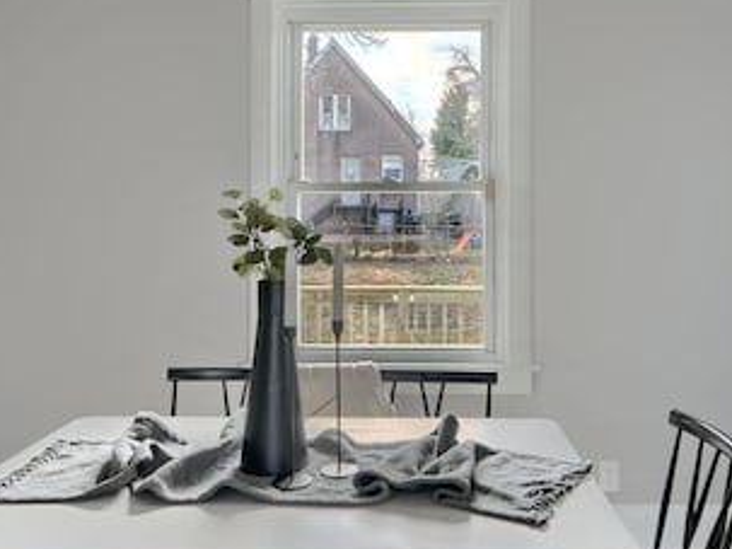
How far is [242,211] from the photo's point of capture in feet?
6.51

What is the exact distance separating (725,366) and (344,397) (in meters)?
1.63

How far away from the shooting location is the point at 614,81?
3552mm

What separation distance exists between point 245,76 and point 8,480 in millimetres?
2099

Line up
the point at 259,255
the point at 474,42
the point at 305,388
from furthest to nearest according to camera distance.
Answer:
1. the point at 474,42
2. the point at 305,388
3. the point at 259,255

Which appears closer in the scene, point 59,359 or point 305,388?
point 305,388

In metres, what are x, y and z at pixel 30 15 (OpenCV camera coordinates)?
(-1.39, -1.08, 3.72)

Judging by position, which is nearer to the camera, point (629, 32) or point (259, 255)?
point (259, 255)

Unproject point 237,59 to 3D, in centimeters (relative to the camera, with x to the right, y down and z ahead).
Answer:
(-53, -89, 367)

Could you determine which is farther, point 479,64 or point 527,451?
point 479,64

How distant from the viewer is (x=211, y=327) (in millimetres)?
3737

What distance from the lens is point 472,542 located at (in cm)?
161

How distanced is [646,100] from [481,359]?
4.15 ft

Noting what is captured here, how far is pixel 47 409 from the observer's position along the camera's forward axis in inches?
150

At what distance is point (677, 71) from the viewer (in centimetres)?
353

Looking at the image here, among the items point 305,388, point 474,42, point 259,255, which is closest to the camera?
point 259,255

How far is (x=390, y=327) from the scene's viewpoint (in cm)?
380

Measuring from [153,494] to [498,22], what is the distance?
2514mm

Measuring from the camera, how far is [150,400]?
376 cm

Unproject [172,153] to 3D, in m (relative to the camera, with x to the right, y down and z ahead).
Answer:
(-0.80, -0.50, 3.71)

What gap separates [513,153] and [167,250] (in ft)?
4.85

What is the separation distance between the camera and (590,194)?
359 centimetres

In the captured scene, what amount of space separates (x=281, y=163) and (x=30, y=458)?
1.86m
